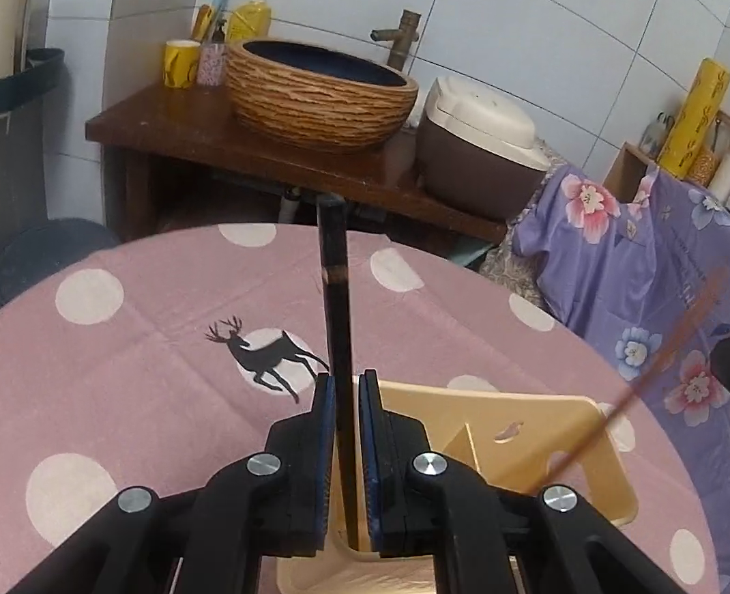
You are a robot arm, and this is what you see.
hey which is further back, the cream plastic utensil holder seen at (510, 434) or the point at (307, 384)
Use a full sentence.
From the camera's viewpoint, the farther of the cream plastic utensil holder seen at (510, 434) and the point at (307, 384) is the point at (307, 384).
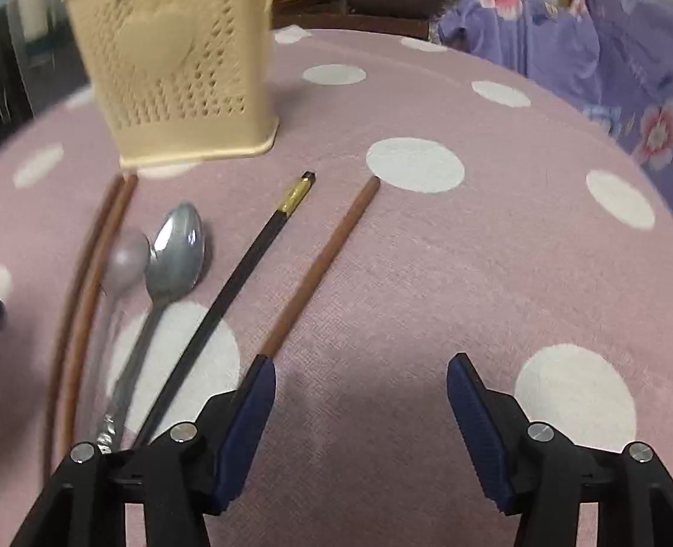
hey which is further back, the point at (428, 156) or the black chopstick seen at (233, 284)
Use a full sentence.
From the camera's viewpoint, the farther of the point at (428, 156) and the black chopstick seen at (233, 284) is the point at (428, 156).
